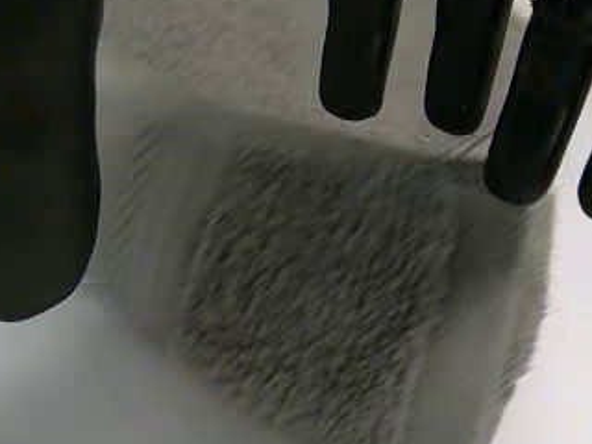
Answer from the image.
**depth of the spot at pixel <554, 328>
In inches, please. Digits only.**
11.9

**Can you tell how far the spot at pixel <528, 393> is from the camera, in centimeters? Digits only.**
26.1

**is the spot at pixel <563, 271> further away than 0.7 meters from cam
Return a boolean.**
False

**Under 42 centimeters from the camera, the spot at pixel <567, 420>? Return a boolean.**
True

